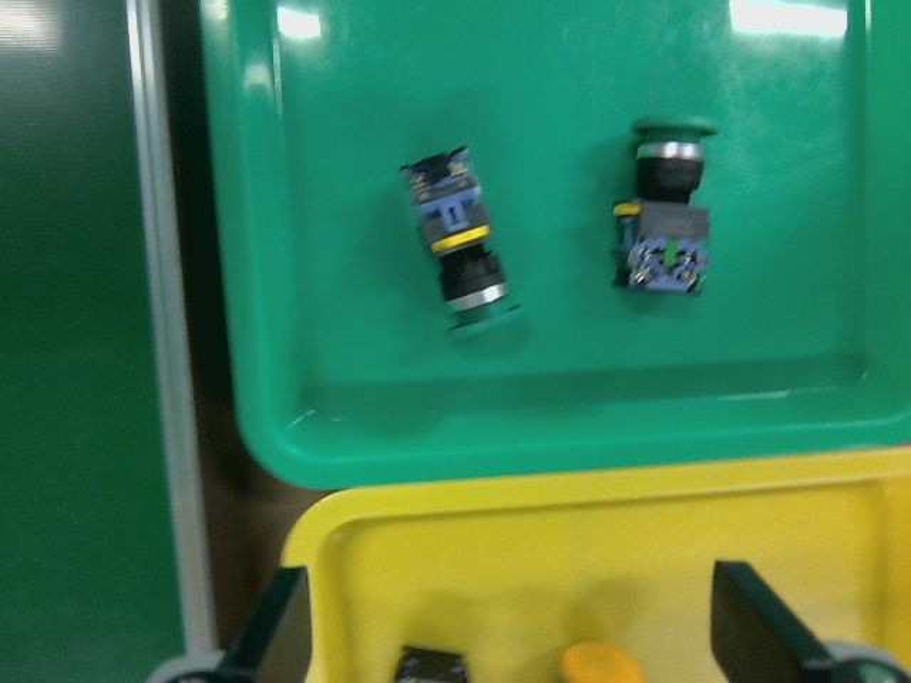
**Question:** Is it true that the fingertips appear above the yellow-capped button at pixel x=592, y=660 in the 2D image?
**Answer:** Yes.

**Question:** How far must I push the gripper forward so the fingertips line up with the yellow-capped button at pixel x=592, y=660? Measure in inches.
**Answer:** Looks like 5.8 in.

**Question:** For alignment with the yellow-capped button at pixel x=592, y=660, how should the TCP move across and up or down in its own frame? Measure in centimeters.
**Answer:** It's 5.2 cm to the right and 11.3 cm down in the gripper's frame.

